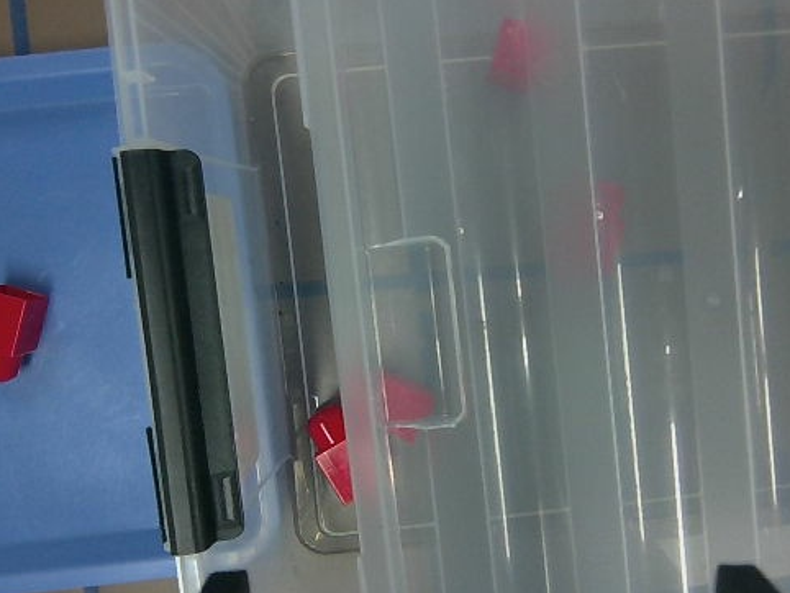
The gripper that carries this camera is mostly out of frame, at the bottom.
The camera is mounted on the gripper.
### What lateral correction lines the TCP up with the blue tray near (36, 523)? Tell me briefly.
0.265 m to the left, more or less.

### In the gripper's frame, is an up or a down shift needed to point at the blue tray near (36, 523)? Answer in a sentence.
It's down.

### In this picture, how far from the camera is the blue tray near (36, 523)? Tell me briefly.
Maybe 0.496 m.

